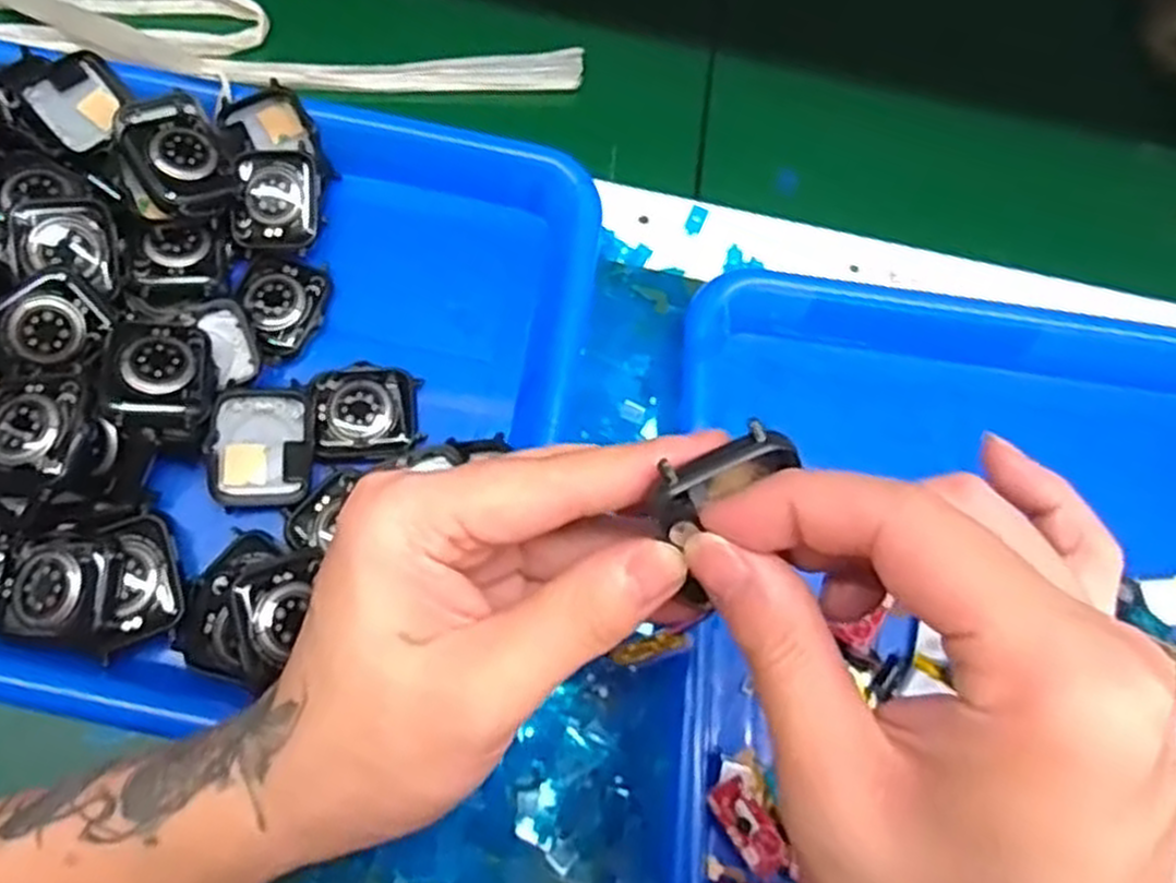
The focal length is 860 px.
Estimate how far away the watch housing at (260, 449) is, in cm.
32.4
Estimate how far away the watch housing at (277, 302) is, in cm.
35.1
